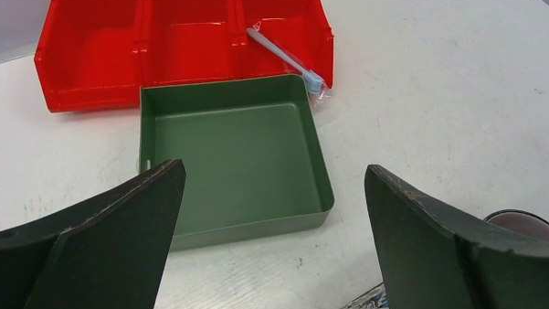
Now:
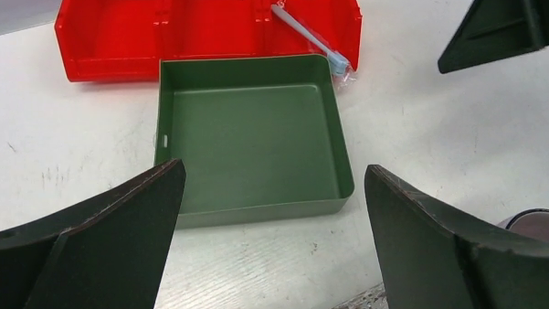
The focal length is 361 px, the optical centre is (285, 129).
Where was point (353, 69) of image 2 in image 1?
[328, 86]
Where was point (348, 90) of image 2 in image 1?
[324, 107]
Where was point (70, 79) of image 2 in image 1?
[51, 110]
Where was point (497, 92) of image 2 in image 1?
[466, 101]
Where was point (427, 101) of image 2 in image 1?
[400, 114]
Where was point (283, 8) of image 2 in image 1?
[259, 31]
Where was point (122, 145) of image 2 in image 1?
[105, 173]
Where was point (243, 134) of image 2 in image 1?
[225, 155]
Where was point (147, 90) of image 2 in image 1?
[128, 117]
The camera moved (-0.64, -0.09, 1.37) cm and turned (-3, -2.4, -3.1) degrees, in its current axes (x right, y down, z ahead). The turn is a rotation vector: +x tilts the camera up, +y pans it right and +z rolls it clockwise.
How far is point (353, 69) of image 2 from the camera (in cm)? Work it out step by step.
Match in image 1: (328, 86)
Lens distortion: small
Corrected for the turn = (328, 86) rotated by (3, 2.4, 3.1) degrees = (347, 69)
Disparity in x = 347 - 353 = -6 px, too small to triangulate
Estimated depth: about 46.7 cm
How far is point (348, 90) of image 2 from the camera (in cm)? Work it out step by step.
Match in image 1: (324, 107)
Lens distortion: small
Corrected for the turn = (324, 107) rotated by (3, 2.4, 3.1) degrees = (341, 90)
Disparity in x = 341 - 348 = -7 px, too small to triangulate
Estimated depth: about 48.2 cm
